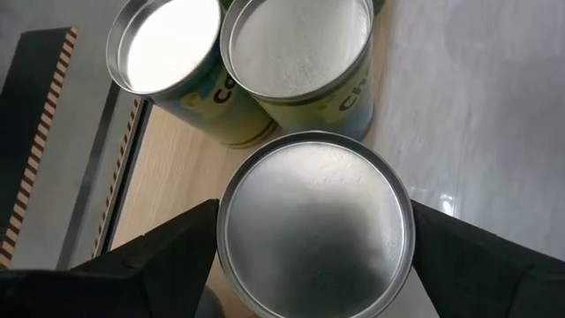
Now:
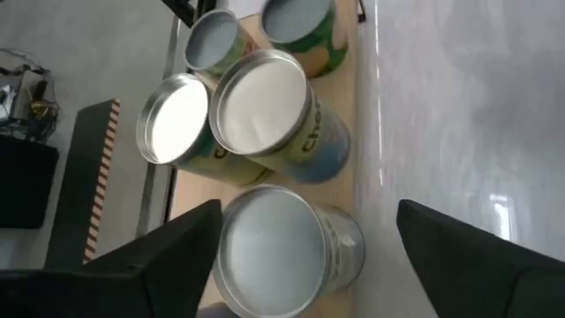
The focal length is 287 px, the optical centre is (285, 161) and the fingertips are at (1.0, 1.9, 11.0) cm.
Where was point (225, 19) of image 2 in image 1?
out of view
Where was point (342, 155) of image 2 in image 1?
[366, 126]
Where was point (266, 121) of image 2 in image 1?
[302, 57]
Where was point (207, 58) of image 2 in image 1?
out of view
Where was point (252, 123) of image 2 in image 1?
[281, 57]
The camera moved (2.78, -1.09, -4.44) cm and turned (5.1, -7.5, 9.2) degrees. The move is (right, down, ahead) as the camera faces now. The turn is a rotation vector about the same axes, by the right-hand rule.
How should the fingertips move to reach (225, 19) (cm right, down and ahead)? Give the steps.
Same point in image 1: out of view, so can't triangulate
Depth by eye ≈ 26.0 cm
Right of the camera = (x − centre x) × depth / focal length = (225 − 285) × 26.0 / 287 = -5.4 cm
Down from the camera = (y − centre y) × depth / focal length = (19 − 161) × 26.0 / 287 = -12.9 cm
Offset = (right, down, depth) − fingertips = (-5.4, -12.9, 26.0) − (1.0, 1.9, 11.0) = (-6.4, -14.8, 15.0) cm
Is that point where the fingertips would close? no
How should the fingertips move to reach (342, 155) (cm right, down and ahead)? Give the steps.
Same point in image 1: (366, 126)
Lens distortion: small
Without the rotation = (366, 126) rotated by (-5.1, 7.5, -9.2) degrees = (402, 135)
Shift in x = 402 − 342 = 60 px
Pixels from centre = 402 − 285 = 117 px
Depth = (focal length × move right − pixels from centre × move ahead) / shift = (287 × 2.78 − 117 × (-4.44)) / 60 = (797.86 − (-519.48)) / 60 = 1317.34 / 60 = 22.0 cm
Right of the camera = (x − centre x) × depth / focal length = (342 − 285) × 22.0 / 287 = 4.4 cm
Down from the camera = (y − centre y) × depth / focal length = (155 − 161) × 22.0 / 287 = -0.5 cm
Offset = (right, down, depth) − fingertips = (4.4, -0.5, 22.0) − (1.0, 1.9, 11.0) = (3.4, -2.4, 11.0) cm
Is that point where the fingertips would close? no
